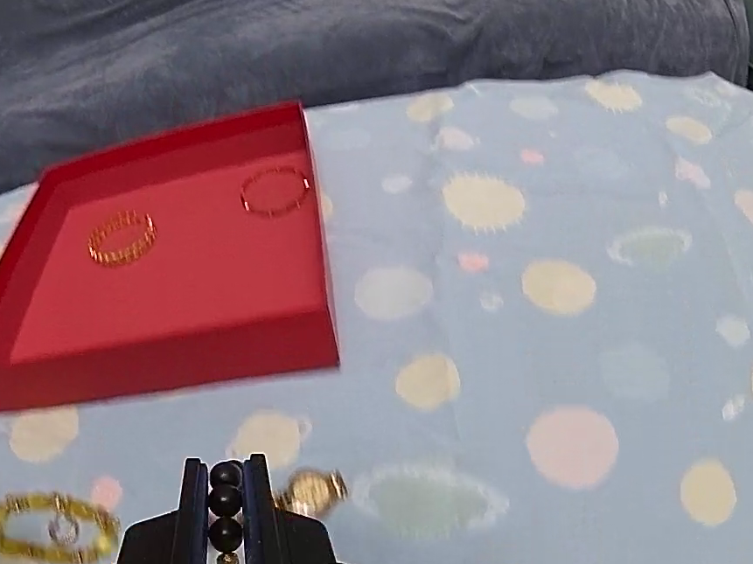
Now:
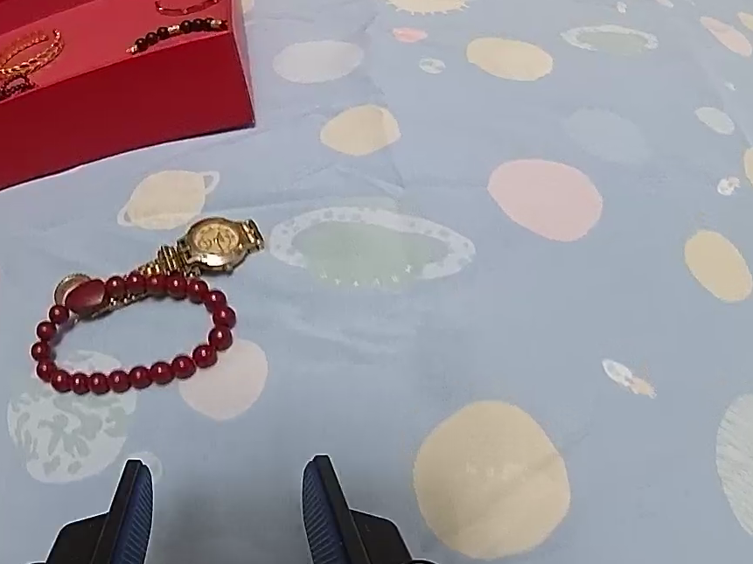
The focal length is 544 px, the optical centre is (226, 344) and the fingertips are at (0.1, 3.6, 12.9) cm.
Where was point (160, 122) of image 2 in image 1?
[258, 362]
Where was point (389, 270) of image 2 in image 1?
[442, 522]
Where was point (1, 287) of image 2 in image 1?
[125, 501]
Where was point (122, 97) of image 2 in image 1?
[226, 343]
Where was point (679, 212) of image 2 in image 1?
[683, 446]
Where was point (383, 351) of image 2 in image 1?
out of view
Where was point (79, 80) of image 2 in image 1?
[192, 334]
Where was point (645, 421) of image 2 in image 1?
out of view
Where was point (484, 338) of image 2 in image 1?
out of view
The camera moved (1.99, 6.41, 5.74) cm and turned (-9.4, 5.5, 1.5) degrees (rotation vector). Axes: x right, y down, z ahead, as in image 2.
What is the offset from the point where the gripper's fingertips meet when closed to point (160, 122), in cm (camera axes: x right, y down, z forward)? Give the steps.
Match in image 1: (258, 362)
Lens distortion: too large to triangulate
Depth: about 23.1 cm
Right of the camera: about -3.0 cm
Down from the camera: about -10.0 cm
Offset = (right, down, depth) - fingertips = (-3.0, -10.0, 23.1) - (0.1, 3.6, 12.9) = (-3.1, -13.6, 10.2) cm
Between the fingers? no
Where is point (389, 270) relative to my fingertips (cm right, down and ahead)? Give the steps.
Match in image 1: (442, 522)
Lens distortion: too large to triangulate
Depth: about 17.8 cm
Right of the camera: about 5.6 cm
Down from the camera: about -2.5 cm
Offset = (right, down, depth) - fingertips = (5.6, -2.5, 17.8) - (0.1, 3.6, 12.9) = (5.5, -6.1, 4.9) cm
Between the fingers? no
